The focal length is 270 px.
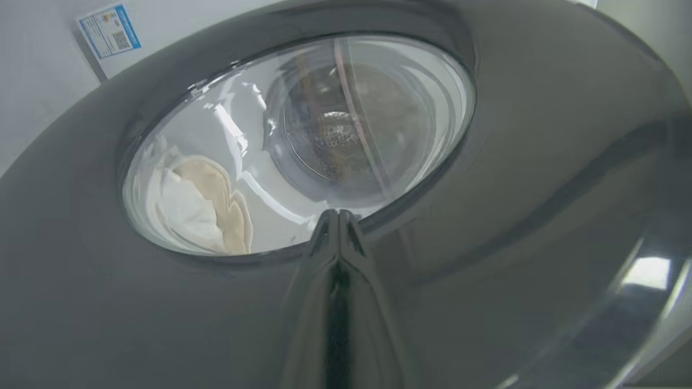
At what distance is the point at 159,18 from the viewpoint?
0.417 m

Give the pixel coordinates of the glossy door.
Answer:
(540, 134)

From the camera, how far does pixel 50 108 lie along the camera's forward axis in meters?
0.459

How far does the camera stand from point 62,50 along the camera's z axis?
0.478m

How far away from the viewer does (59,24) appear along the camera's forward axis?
449mm
